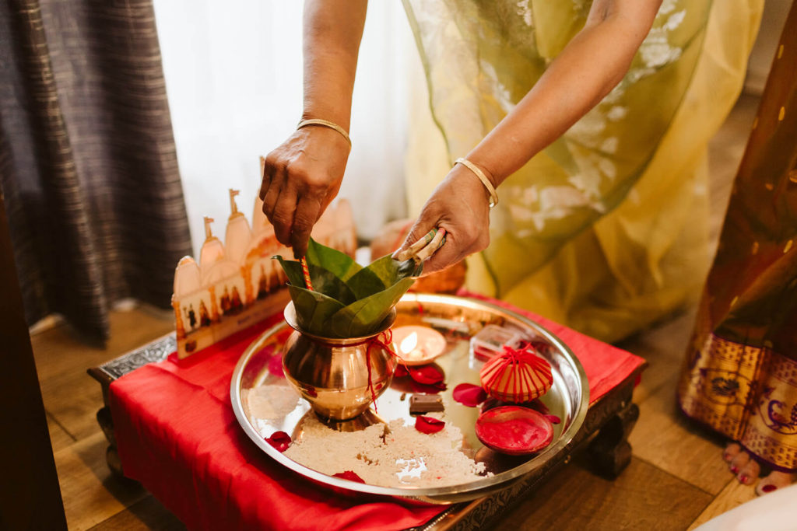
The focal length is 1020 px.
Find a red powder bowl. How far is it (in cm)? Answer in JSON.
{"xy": [514, 430], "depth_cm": 101.9}
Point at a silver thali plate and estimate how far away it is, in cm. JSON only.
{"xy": [457, 364], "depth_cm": 114.3}
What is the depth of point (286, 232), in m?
0.998
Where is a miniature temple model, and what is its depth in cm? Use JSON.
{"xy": [241, 274], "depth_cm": 117.2}
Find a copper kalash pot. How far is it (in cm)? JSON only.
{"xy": [338, 368], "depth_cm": 97.0}
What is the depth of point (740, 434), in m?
1.267
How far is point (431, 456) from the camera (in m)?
0.981
